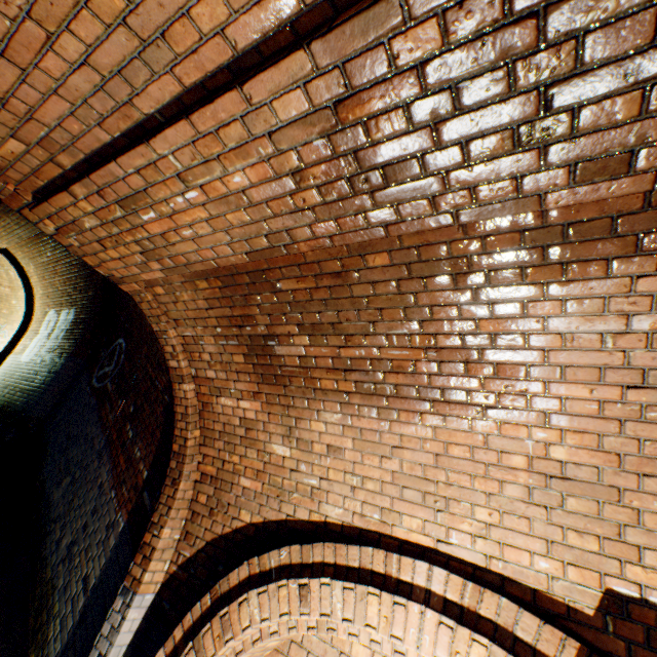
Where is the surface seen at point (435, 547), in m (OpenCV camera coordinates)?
(0.71, 1.44, 2.16)

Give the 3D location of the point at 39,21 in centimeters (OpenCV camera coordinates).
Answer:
(-106, -113, 121)

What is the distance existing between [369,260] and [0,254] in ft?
41.1

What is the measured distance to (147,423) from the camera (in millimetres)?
4598

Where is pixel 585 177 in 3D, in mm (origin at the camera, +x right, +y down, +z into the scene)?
(875, -515, 1118)

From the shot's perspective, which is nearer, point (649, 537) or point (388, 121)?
point (388, 121)

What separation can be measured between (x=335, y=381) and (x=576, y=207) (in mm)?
1759

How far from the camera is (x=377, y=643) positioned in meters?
2.01

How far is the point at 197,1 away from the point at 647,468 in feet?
8.93

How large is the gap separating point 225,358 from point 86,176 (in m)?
1.74

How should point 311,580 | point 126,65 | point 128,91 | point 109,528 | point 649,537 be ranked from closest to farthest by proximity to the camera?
point 126,65 < point 128,91 < point 649,537 < point 311,580 < point 109,528

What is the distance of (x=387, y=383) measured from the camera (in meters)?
2.27

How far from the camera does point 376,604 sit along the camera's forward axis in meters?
2.05

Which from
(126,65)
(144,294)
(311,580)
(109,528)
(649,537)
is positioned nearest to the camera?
(126,65)

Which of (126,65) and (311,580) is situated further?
(311,580)

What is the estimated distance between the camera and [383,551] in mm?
2240

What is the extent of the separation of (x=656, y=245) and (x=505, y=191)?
2.12 feet

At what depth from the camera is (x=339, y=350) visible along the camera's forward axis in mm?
2379

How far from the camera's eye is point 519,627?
1.75m

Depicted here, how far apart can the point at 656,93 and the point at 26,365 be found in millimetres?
11679

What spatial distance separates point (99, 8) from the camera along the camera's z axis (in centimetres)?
114

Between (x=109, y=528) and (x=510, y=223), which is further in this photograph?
(x=109, y=528)

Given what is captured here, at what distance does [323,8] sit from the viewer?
1.04m
